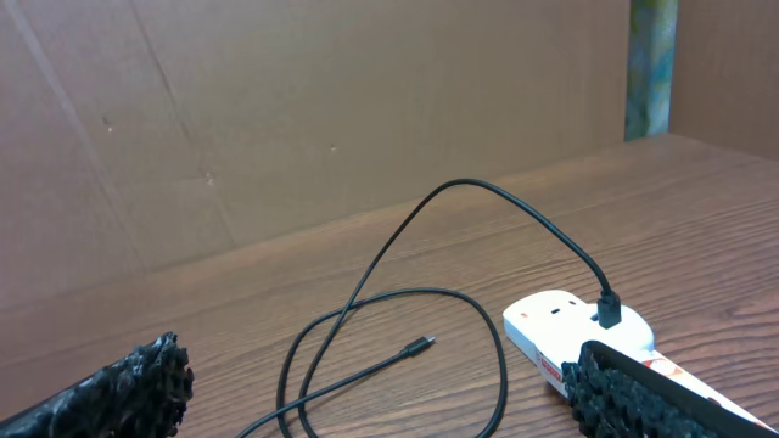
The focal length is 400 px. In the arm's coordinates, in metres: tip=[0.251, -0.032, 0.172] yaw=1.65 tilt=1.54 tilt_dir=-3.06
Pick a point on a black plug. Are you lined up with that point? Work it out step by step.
Black plug: pixel (610, 305)
Where the gripper would land if it went straight down: below the picture
Offset right in the picture ≈ 0.122 m
Offset up in the picture ≈ 0.136 m
Picture right, in the arm's axes = (cos(yaw), sin(yaw)) = (cos(1.65), sin(1.65)) = (-0.079, 0.997)
Picture up, in the arm's axes = (-sin(yaw), cos(yaw)) = (-0.997, -0.079)
Move = offset right × picture right + offset up × picture up = 0.122 × (-0.079, 0.997) + 0.136 × (-0.997, -0.079) = (-0.145, 0.111) m
New position = tip + move = (0.251, -0.032) + (-0.145, 0.111) = (0.106, 0.079) m
Length of the move = √((-0.145)² + 0.111²) = 0.183 m
Lined up (within 0.02 m)? 0.183 ≥ 0.02, so no
